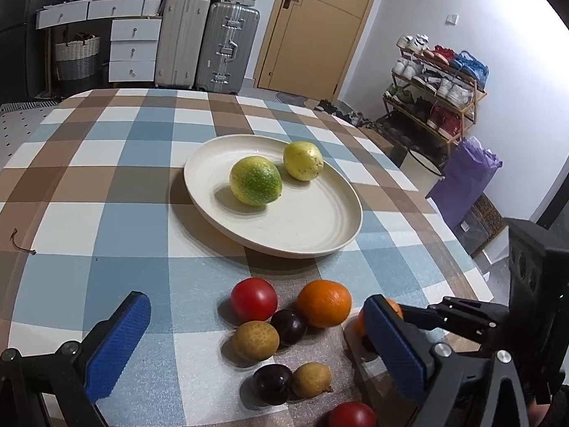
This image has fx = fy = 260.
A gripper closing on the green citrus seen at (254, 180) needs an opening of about 4.8 cm.
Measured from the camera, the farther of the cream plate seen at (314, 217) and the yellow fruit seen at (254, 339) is the cream plate.
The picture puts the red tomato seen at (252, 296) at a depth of 16.2 cm.
